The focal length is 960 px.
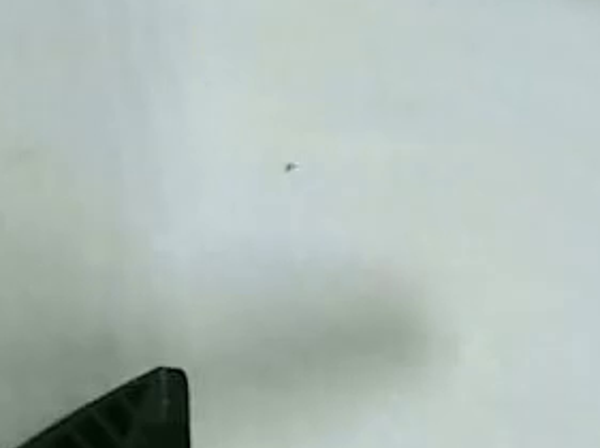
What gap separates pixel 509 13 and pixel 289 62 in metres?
0.036

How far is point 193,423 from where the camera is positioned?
0.428 feet

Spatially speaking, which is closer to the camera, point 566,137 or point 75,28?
point 75,28

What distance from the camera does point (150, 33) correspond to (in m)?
0.129

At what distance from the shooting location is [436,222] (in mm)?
143

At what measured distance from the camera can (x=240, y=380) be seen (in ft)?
0.435

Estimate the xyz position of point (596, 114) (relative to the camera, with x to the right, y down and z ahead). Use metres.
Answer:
(0.045, -0.017, 0.152)

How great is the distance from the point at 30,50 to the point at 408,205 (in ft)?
0.187

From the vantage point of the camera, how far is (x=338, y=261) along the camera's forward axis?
0.138 metres

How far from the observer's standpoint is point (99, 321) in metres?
0.126

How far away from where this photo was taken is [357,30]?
0.455ft

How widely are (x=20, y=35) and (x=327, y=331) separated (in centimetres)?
5.8

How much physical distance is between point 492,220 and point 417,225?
0.48 inches

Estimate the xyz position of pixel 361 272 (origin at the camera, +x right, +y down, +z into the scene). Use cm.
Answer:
(0.9, 0.7, 13.9)

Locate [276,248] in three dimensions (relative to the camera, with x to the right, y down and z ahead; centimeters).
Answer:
(-0.3, 0.3, 13.5)

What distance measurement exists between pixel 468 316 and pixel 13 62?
0.243 ft

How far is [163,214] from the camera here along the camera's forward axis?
129 millimetres

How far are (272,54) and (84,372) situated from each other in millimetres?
50

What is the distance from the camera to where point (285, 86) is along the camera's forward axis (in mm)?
135
